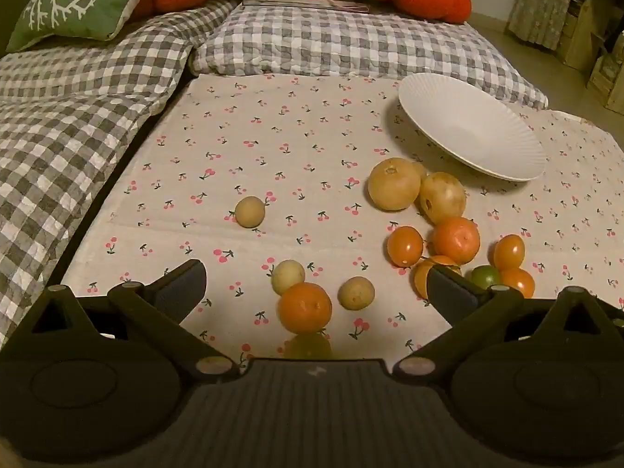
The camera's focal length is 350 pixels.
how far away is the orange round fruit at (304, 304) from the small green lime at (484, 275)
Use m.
About 0.154 m
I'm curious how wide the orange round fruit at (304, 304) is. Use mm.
About 39 mm
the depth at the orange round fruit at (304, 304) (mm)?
About 229 mm
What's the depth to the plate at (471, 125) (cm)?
About 44.6 cm
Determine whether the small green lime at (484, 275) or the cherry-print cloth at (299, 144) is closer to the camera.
The small green lime
